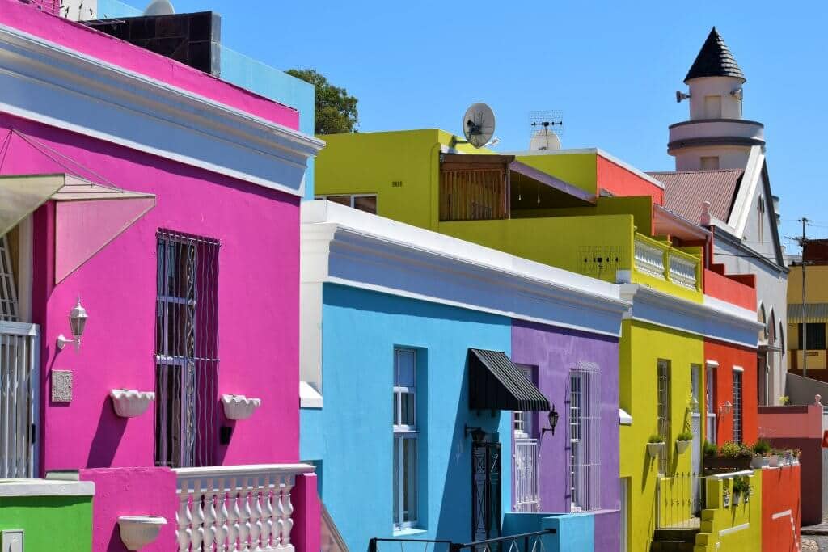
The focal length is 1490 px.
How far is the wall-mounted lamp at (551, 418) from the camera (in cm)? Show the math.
Edges: (552, 407), (544, 433)
Real span ≈ 34.0 cm
Span in pixels = √((552 − 544)² + (433 − 407)²) = 27 px
Distance = focal length × real span ÷ span in pixels = 1490 × 34.0 ÷ 27 = 1876.3 cm
